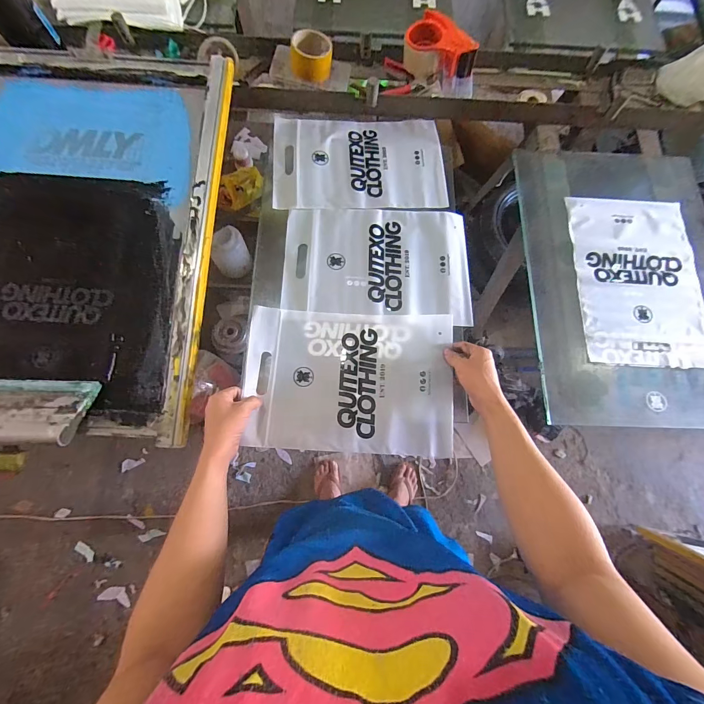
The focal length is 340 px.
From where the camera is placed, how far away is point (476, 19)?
5.498 ft

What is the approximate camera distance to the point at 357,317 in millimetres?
636

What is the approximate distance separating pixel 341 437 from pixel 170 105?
737mm

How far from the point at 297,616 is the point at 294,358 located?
0.40m

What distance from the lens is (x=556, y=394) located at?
0.60 m

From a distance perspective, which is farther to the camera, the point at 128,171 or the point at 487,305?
the point at 487,305

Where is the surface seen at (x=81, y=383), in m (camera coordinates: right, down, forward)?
(-0.463, 0.055, 0.575)

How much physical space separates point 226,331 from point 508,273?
1034 millimetres

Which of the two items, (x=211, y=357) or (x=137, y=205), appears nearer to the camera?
(x=137, y=205)

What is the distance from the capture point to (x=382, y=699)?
0.20 metres

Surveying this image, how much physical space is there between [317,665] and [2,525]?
1704mm

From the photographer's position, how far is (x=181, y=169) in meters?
0.66

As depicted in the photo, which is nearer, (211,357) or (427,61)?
(427,61)

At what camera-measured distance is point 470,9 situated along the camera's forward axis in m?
1.67

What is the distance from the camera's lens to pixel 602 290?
0.66m

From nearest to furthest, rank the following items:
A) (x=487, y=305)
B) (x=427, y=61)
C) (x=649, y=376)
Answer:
1. (x=649, y=376)
2. (x=427, y=61)
3. (x=487, y=305)

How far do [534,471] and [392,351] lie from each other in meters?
0.29

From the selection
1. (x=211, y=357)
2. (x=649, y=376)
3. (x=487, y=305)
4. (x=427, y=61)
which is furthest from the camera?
(x=487, y=305)

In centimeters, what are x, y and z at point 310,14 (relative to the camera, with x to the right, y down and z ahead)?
(-10.5, -86.3, 85.9)

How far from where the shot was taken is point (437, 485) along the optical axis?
1386 millimetres

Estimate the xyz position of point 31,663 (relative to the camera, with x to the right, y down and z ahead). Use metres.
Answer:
(-1.111, 1.081, 1.164)

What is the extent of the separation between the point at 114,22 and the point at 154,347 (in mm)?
745

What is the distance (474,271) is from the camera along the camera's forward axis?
1.35 metres
